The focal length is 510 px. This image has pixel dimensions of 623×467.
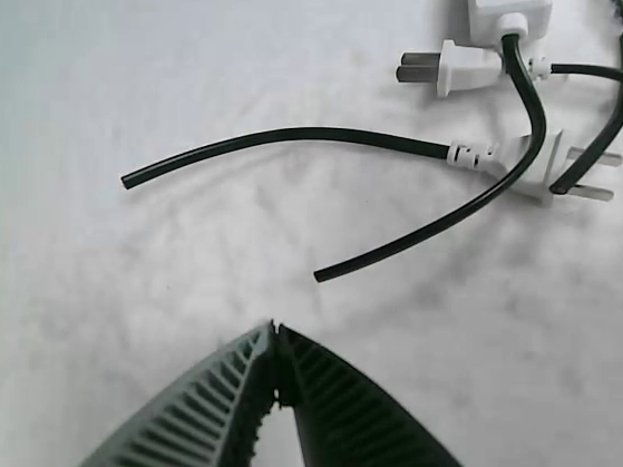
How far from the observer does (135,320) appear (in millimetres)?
163

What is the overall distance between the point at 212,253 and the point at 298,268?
30 mm

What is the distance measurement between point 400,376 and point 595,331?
5.3 centimetres

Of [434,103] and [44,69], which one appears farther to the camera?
[44,69]

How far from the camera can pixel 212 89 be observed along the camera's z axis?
0.611 feet

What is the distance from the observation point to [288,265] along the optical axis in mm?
159

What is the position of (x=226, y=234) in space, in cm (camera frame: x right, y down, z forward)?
(-2.8, 0.0, 16.7)

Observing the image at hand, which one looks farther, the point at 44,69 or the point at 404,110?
the point at 44,69

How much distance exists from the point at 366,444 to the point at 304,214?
0.084 meters

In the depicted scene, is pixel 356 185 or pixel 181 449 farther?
pixel 356 185

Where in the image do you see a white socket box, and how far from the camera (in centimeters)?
(512, 1), 16.8 centimeters

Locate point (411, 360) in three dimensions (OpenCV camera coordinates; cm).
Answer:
(2.8, 3.6, 14.3)

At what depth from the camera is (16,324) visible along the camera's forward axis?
0.171 m

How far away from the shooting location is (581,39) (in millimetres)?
165

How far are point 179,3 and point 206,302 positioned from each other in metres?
0.122

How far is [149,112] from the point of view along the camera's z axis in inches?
7.43

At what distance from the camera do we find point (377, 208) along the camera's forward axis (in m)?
0.159

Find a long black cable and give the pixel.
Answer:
(282,135)

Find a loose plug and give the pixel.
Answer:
(537,164)

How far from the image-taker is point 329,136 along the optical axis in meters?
0.169
